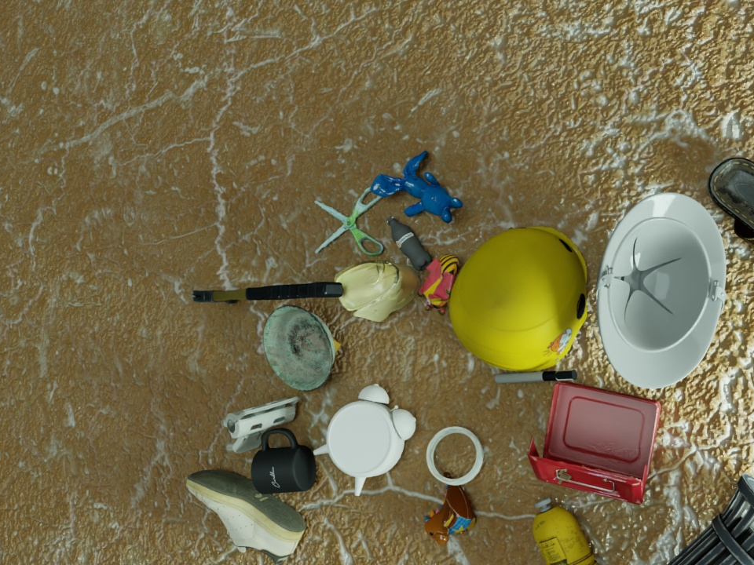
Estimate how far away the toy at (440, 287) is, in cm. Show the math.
Endpoints: (447, 254), (428, 309)
Physical span ≈ 9.7 cm
Apparent span = √((447 - 428)² + (309 - 254)²) = 58 px
Focal length ≈ 720 px
Depth = focal length × physical span / apparent span = 720 × 9.7 / 58 = 120.4 cm
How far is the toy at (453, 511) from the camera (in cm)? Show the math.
Endpoints: (425, 531), (470, 499)
Physical span ≈ 8.8 cm
Apparent span = √((470 - 425)² + (531 - 499)²) = 55 px
Depth = focal length × physical span / apparent span = 720 × 8.8 / 55 = 115.2 cm
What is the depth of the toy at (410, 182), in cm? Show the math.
Endpoints: (407, 162), (448, 223)
Physical span ≈ 12.4 cm
Apparent span = √((448 - 407)² + (223 - 162)²) = 73 px
Depth = focal length × physical span / apparent span = 720 × 12.4 / 73 = 122.3 cm
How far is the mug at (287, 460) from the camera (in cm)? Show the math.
Endpoints: (281, 427), (281, 493)
Physical span ≈ 11.5 cm
Apparent span = 493 - 427 = 66 px
Depth = focal length × physical span / apparent span = 720 × 11.5 / 66 = 125.5 cm
